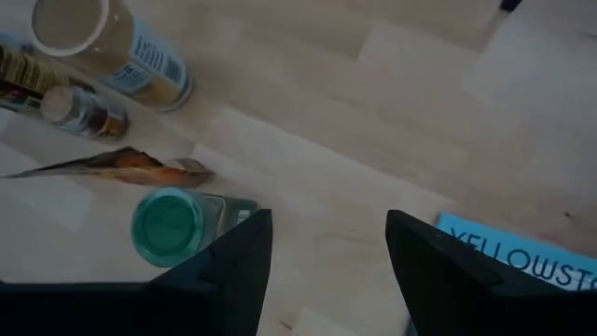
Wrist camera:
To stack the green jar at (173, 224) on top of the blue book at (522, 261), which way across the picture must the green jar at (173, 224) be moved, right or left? Right
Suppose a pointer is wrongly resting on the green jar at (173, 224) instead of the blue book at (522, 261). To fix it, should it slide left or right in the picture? Right
